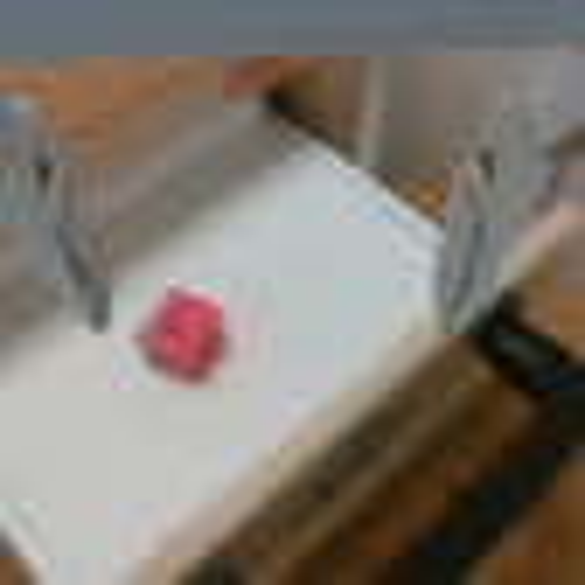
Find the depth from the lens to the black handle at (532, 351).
The black handle at (532, 351) sits about 37.1cm away.

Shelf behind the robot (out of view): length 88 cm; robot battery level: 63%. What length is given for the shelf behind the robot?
88 cm

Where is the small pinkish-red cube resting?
in the open drawer

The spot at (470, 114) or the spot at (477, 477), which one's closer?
The spot at (477, 477), it seems.

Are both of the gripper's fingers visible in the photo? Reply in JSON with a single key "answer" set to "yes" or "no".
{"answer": "yes"}

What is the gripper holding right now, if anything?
nothing

